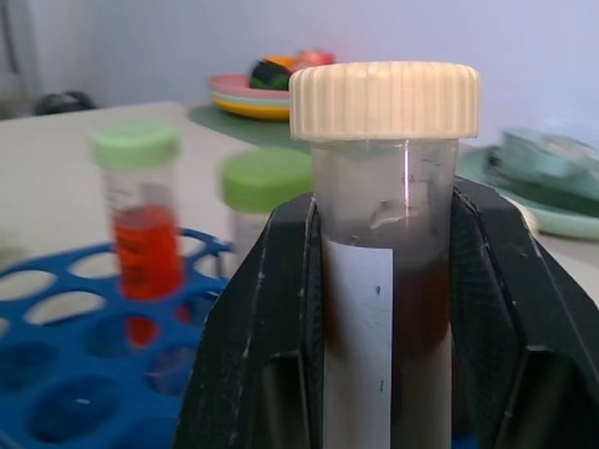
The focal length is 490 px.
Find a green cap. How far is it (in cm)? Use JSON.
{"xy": [131, 146], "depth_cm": 19.5}
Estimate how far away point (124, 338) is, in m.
0.200
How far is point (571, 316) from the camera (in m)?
0.061
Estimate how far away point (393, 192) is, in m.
0.078
